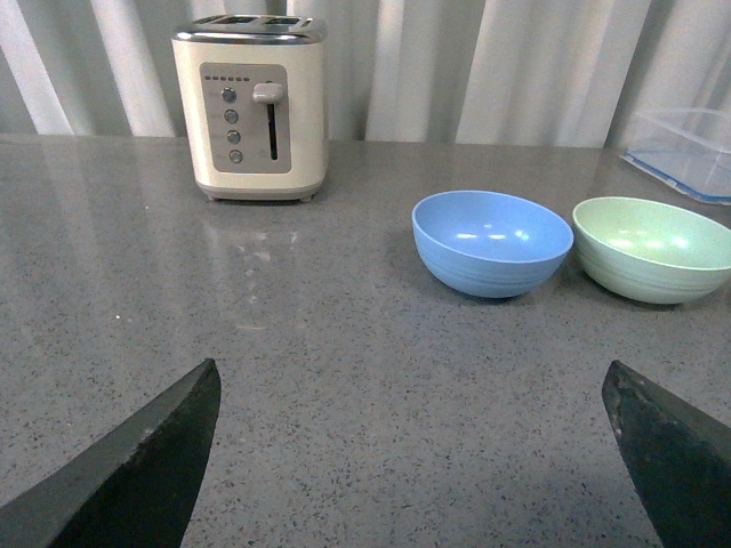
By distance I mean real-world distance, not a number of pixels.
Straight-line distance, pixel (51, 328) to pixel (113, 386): nine centimetres.
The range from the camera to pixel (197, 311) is thirty-six centimetres.
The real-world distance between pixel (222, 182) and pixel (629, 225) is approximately forty-two centimetres.
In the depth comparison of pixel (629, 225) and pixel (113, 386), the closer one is pixel (113, 386).
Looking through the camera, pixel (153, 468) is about seven centimetres away.
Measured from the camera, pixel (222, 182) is fifty centimetres away.
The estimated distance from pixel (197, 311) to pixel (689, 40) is eighty-one centimetres.
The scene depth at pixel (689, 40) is sixty-nine centimetres.
